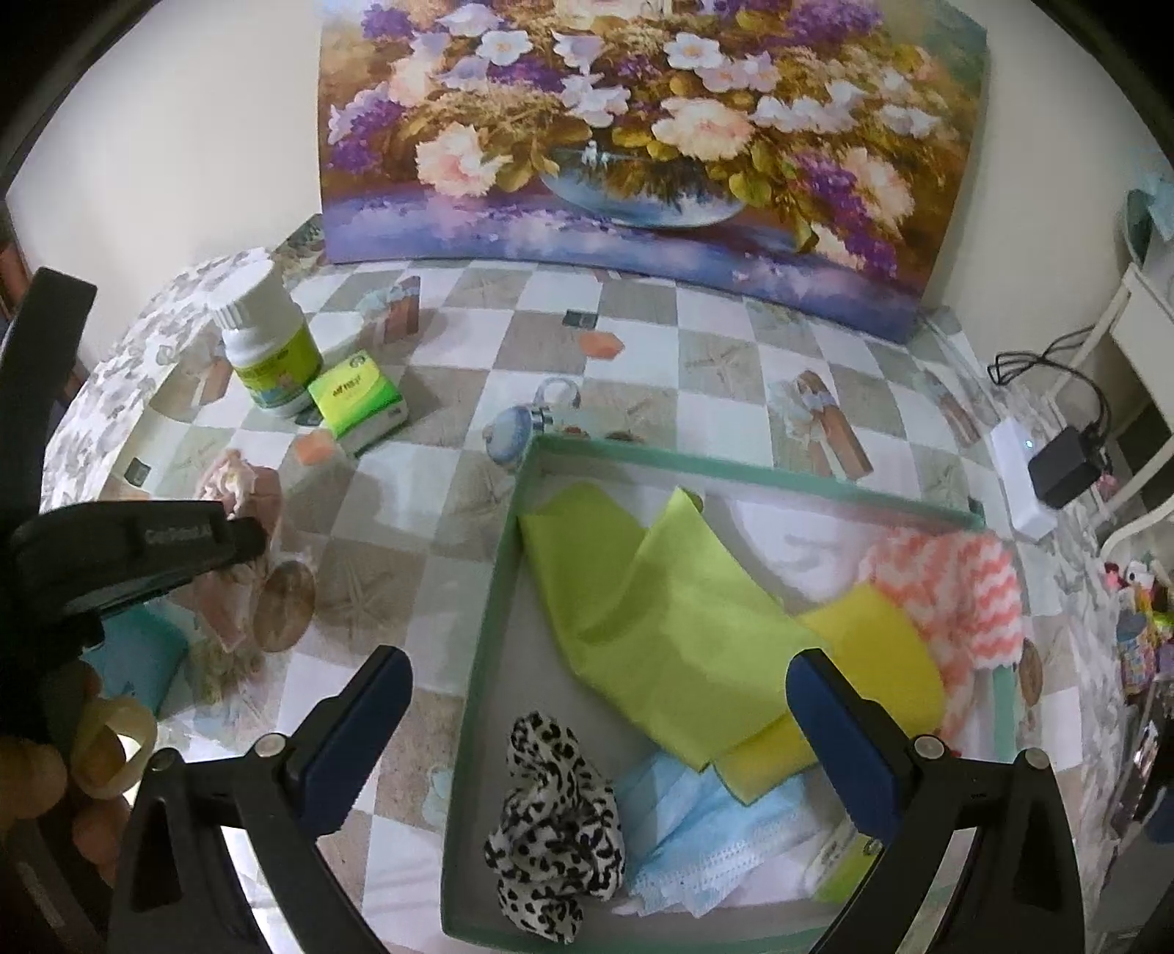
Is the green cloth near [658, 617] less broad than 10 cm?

Yes

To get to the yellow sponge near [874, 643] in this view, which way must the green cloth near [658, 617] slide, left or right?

Right

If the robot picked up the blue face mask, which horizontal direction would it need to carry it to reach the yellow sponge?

Right

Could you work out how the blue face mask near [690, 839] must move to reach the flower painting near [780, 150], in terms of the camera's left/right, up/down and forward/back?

Right 11.0 cm / up 42.3 cm / forward 10.5 cm

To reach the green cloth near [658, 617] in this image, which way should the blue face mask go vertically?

Up

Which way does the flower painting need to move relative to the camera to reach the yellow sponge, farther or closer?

Closer

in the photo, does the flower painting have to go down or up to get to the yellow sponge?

Down

